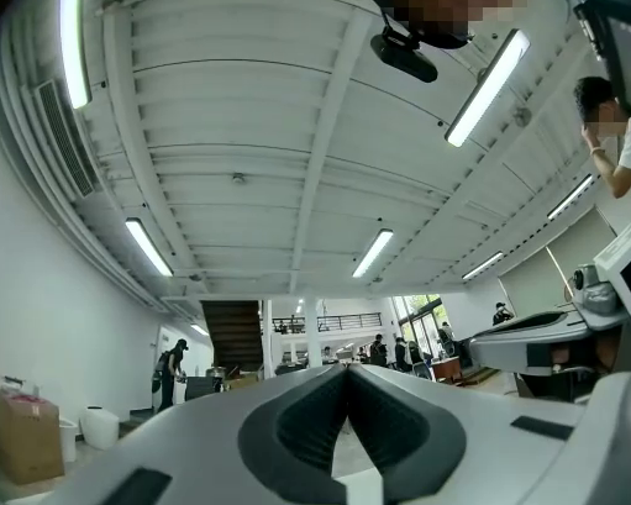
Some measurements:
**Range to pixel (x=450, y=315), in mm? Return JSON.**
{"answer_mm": 4625}

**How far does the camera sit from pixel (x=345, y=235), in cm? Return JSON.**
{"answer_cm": 274.4}

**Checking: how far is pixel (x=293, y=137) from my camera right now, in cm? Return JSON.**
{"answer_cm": 158.7}

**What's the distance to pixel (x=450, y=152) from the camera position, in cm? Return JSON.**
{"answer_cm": 162.0}

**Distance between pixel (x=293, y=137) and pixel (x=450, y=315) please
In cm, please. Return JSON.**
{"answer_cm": 606.2}

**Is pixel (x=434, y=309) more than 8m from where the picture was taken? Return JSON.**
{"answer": false}

